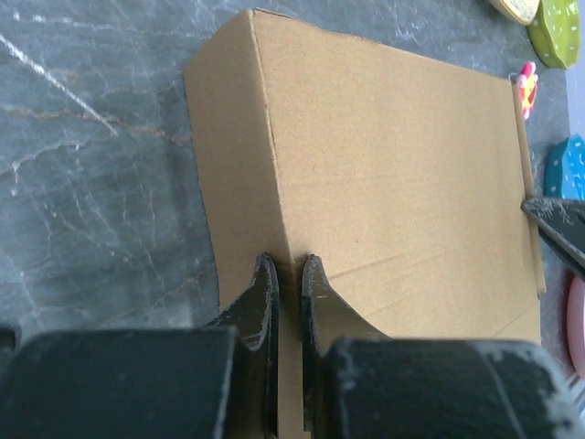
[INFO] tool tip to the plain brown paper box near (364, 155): 60mm
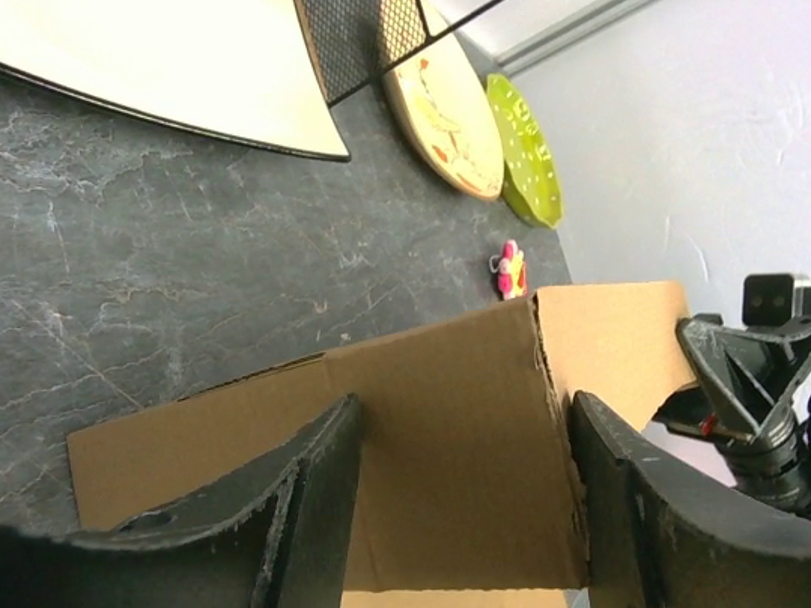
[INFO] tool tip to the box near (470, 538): 31mm
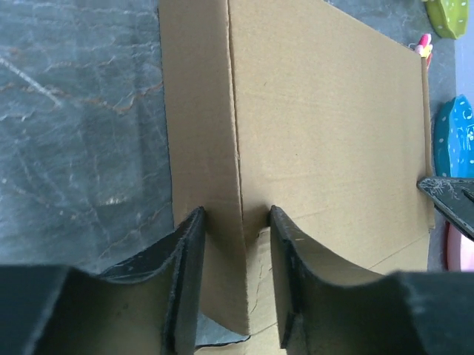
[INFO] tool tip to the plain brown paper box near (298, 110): 66mm
